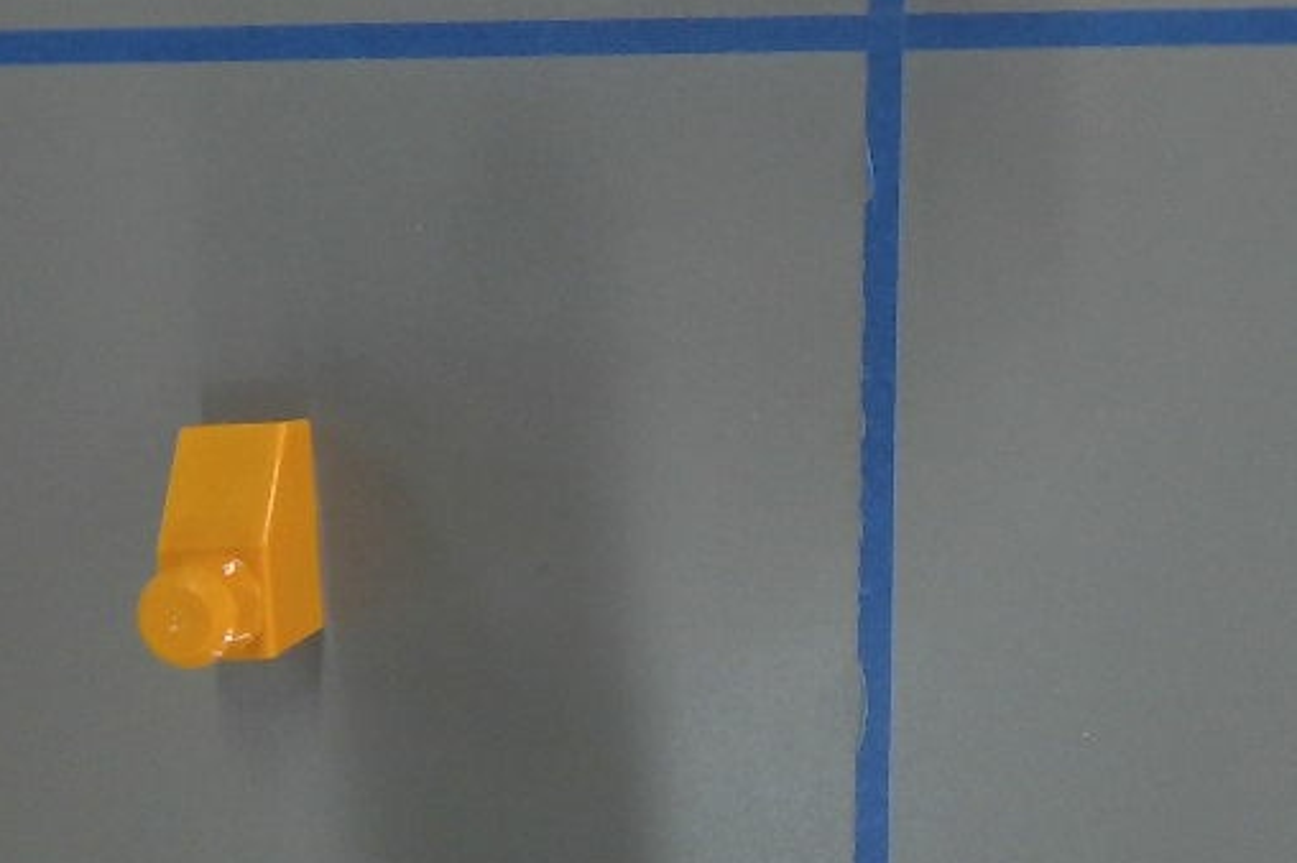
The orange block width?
approx. 4.4 centimeters

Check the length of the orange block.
approx. 6.7 centimeters

